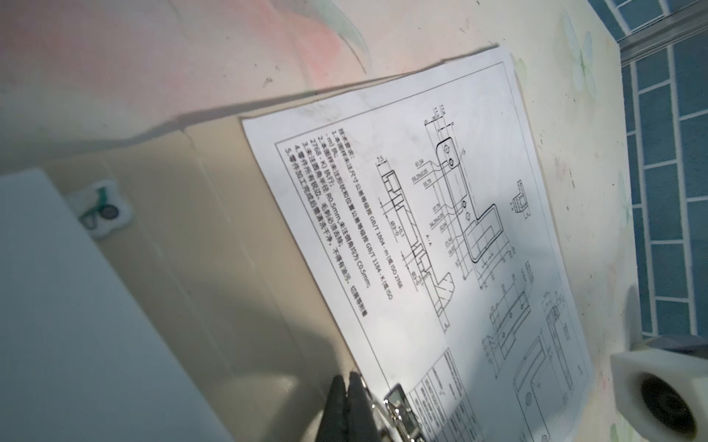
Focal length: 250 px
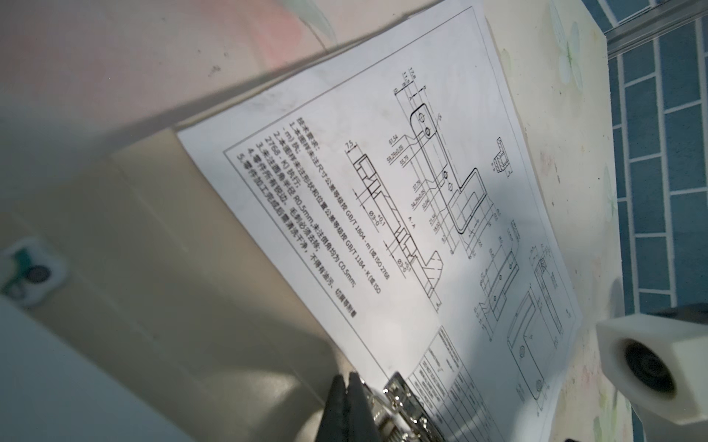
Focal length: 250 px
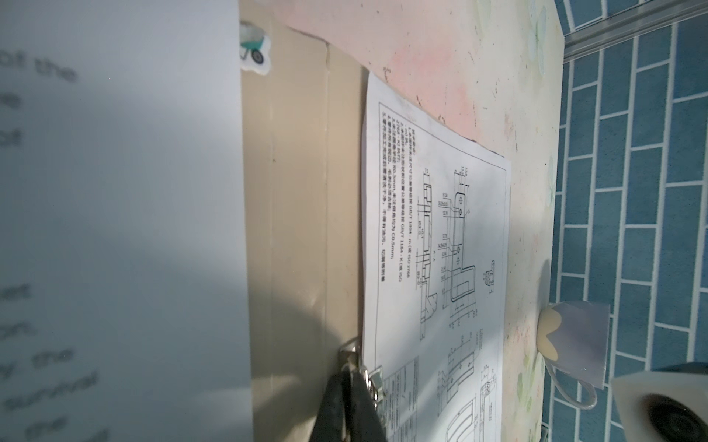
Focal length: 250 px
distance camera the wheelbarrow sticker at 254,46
Its depth is about 72 millimeters.
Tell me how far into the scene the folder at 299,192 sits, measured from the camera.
It's 85 millimeters away.
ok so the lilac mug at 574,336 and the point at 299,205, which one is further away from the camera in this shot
It's the lilac mug at 574,336.
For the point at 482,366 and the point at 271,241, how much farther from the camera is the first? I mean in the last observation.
Depth difference is 146 millimeters.
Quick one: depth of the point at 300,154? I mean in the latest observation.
Roughly 85 millimeters.
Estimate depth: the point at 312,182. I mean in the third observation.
The point at 312,182 sits about 88 millimeters away.
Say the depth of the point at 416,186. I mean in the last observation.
Maybe 132 millimeters.
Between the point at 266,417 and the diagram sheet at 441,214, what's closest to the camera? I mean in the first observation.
Should be the point at 266,417.
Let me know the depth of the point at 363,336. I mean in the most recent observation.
I'd say 107 millimeters.
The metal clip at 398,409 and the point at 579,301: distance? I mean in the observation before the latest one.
About 303 millimeters apart.
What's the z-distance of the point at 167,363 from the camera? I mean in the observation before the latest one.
Around 69 millimeters.
